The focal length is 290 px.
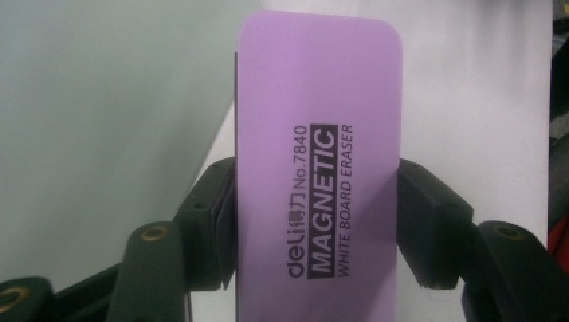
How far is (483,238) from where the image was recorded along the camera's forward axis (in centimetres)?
6.1

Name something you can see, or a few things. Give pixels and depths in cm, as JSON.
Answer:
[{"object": "purple whiteboard eraser", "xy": [316, 176], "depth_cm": 8.0}]

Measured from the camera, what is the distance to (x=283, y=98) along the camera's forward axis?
0.263ft

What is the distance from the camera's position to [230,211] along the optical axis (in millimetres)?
79

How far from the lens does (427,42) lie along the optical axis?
204 mm

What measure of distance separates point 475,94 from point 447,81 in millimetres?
20

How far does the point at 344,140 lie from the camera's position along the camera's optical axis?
0.082m

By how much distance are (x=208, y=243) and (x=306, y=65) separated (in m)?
0.053

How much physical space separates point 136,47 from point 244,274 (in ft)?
0.343

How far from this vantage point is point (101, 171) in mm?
119

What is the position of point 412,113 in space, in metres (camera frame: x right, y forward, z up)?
(0.081, 0.184, 0.030)

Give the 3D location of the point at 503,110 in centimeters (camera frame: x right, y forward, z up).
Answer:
(14.2, 18.8, 3.3)

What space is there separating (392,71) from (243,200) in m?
0.056

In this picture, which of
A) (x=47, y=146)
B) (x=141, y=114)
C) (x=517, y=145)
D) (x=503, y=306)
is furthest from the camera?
(x=517, y=145)

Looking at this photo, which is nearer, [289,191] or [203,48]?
[289,191]

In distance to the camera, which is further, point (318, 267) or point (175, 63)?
point (175, 63)

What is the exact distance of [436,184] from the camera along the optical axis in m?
0.078

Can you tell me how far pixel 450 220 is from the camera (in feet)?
0.221
